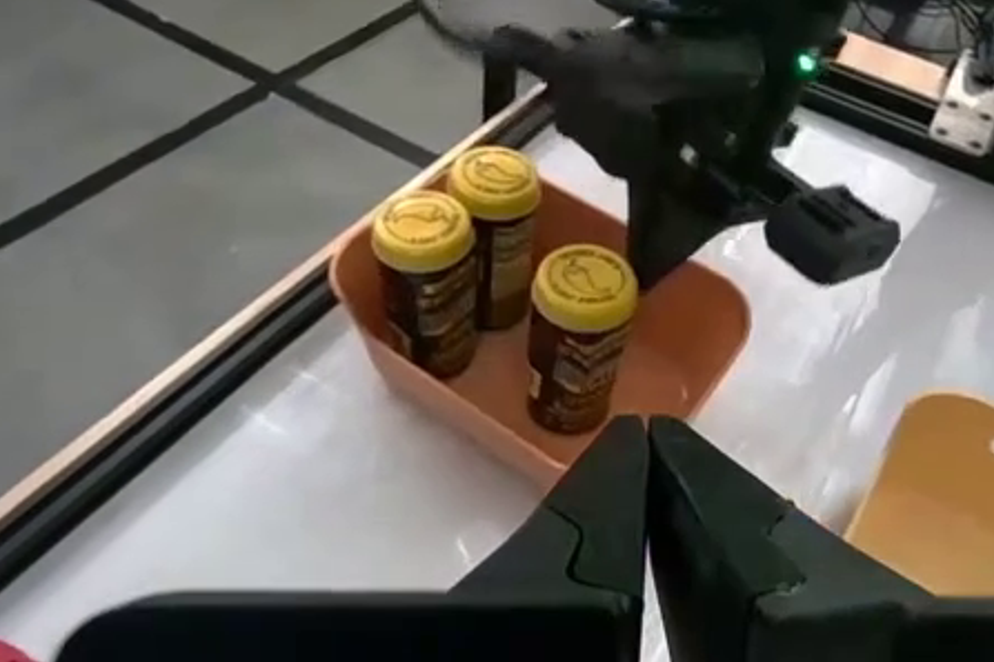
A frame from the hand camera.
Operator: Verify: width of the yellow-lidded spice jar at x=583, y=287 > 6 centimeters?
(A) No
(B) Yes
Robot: A
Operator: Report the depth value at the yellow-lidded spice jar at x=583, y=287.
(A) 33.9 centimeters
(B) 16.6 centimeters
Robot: A
